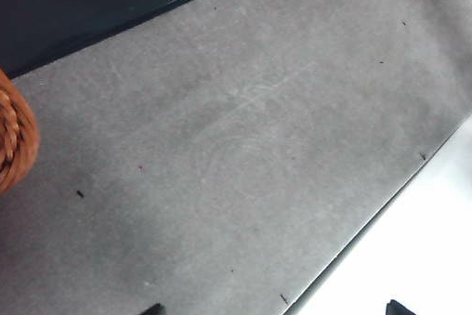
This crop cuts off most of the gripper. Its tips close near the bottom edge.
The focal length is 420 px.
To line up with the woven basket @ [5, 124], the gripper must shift left.
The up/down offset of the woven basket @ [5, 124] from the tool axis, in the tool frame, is 0.039 metres up.
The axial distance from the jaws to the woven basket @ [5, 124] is 0.104 metres.
